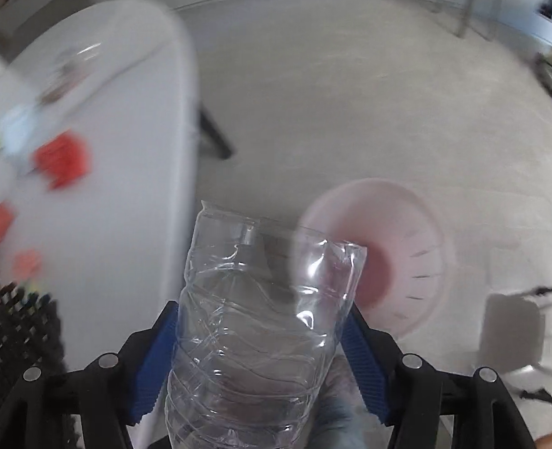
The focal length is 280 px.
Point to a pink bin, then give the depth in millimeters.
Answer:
[397, 254], 493 millimeters

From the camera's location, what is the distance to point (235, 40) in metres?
1.285

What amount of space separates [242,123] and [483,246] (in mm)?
1058

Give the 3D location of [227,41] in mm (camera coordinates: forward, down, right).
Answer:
(1296, -1022, -252)

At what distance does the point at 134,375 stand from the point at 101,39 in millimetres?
503

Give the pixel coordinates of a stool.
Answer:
[469,7]

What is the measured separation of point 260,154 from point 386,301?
2.434 ft

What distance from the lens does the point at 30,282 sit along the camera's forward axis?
0.689ft

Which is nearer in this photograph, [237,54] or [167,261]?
[167,261]

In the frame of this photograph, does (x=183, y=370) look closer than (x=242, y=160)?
Yes

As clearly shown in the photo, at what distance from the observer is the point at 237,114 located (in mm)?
1120

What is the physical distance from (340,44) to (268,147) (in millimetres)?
720

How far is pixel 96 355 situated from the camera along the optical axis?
17.8cm

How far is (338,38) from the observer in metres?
1.186

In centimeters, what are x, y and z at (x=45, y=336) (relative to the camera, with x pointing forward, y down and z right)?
(18.8, 10.8, -22.5)

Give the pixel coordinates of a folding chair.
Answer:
(533, 336)

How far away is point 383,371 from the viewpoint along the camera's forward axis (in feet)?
0.239

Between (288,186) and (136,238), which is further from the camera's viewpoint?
(288,186)

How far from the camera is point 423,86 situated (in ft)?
3.397

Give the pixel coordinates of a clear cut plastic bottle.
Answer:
(256, 345)

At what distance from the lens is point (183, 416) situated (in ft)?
0.323
